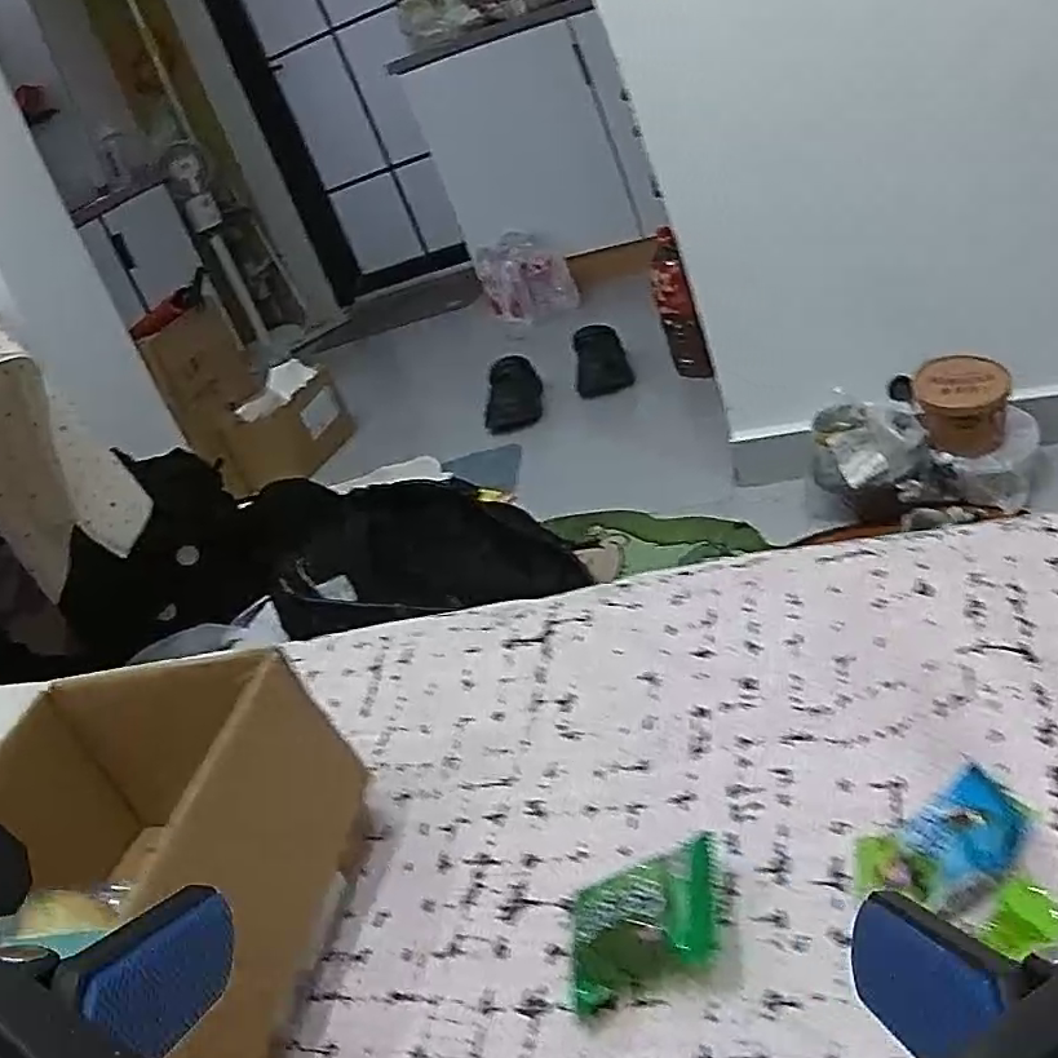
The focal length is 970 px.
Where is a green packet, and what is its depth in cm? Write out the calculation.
Pixel: (643, 924)
Edge pixels: (569, 957), (728, 892)
Size in the image = √((728 − 569)² + (957 − 892)²) = 172 px
Actual size ≈ 5.5 cm
Distance from the camera = focal length × actual size ÷ size in the image = 970 × 5.5 ÷ 172 = 31.0 cm
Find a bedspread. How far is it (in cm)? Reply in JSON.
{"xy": [1031, 640], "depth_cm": 34.0}
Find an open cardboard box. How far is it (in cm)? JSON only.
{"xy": [243, 743], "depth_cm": 34.6}
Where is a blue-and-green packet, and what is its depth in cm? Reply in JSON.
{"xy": [966, 833], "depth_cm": 27.4}
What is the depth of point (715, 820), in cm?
35.1
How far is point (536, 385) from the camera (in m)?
1.934
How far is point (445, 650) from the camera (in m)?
0.498
